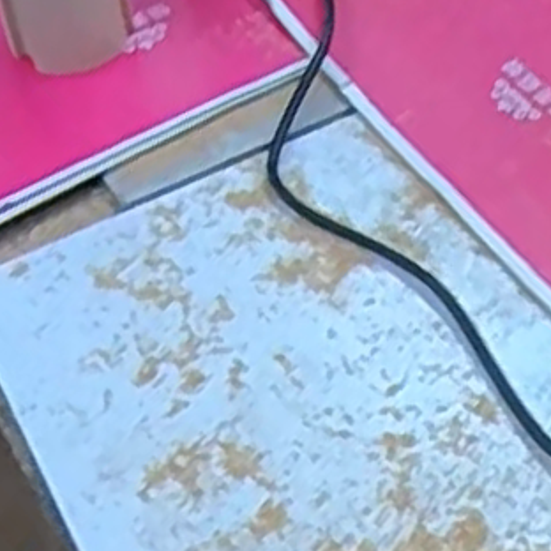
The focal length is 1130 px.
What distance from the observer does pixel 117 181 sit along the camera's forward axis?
2.129ft

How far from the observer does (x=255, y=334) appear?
1.889 ft

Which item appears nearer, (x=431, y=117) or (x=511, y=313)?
(x=511, y=313)

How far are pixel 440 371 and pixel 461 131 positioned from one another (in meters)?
0.169

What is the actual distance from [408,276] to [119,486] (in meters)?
0.184

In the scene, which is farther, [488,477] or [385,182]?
[385,182]

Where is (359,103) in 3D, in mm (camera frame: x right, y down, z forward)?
(50, -104, 671)

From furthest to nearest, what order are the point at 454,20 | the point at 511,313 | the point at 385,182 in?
the point at 454,20
the point at 385,182
the point at 511,313

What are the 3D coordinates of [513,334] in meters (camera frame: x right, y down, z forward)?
(0.119, 0.030, 0.565)

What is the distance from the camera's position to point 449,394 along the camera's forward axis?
1.796 ft

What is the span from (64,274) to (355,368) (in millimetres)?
166

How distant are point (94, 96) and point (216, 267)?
0.516 feet

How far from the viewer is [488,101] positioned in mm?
671

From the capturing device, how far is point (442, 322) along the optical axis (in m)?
0.574

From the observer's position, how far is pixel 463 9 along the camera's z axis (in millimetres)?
723

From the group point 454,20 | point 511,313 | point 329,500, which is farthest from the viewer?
point 454,20

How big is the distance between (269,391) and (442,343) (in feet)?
0.296

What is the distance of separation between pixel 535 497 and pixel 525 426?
0.036 meters

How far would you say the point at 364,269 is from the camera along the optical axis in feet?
1.961

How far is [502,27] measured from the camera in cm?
70.9

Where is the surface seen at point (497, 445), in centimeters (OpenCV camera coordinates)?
(10.3, 7.9, 52.8)

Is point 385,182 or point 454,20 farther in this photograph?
point 454,20

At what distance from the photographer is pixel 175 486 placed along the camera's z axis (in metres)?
0.525
